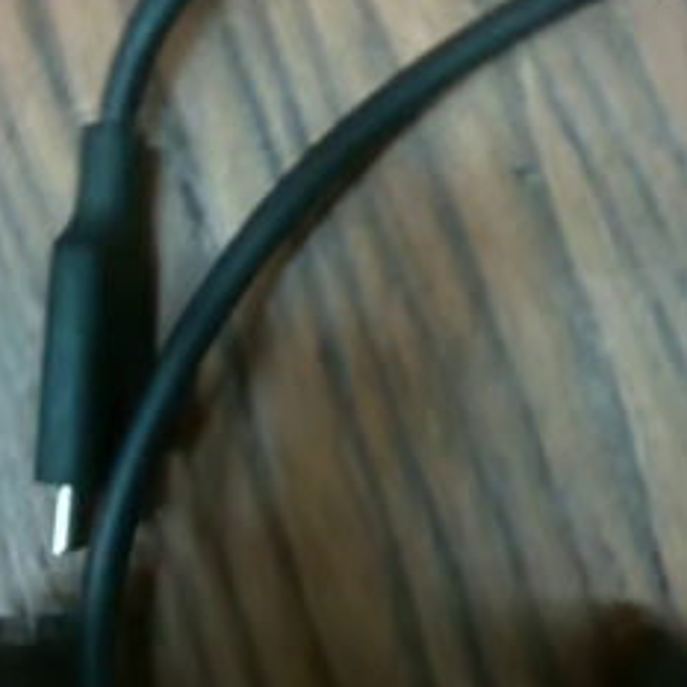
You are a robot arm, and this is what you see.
Give the true size of the small plug near (98, 337) along its longest axis.
(A) 0.024 m (B) 0.008 m (C) 0.014 m (D) 0.042 m
-> (D)
How wide is the small plug near (98, 337) where the fingers would close on it in m?
-> 0.011 m
What's the camera depth reading for the small plug near (98, 337)?
(A) 0.181 m (B) 0.129 m (C) 0.255 m (D) 0.092 m
-> (D)
